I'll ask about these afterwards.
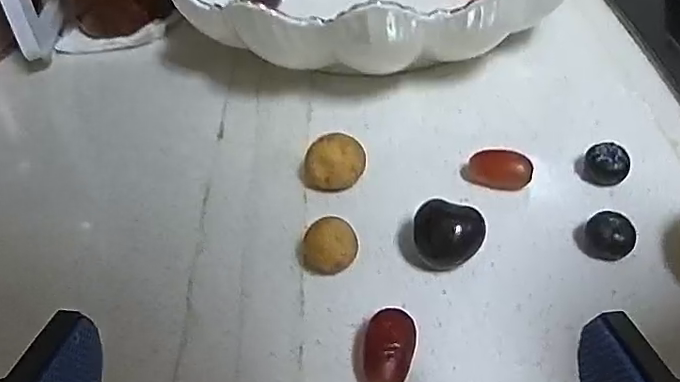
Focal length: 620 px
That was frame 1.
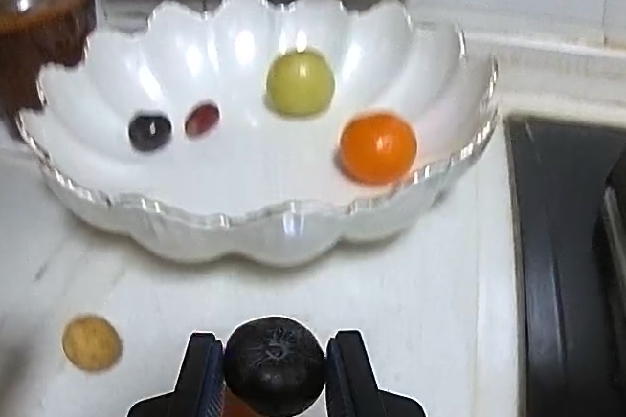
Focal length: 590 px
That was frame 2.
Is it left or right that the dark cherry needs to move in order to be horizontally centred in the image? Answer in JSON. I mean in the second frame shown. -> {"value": "right"}
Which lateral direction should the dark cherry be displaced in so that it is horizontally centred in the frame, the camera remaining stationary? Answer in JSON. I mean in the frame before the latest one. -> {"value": "left"}
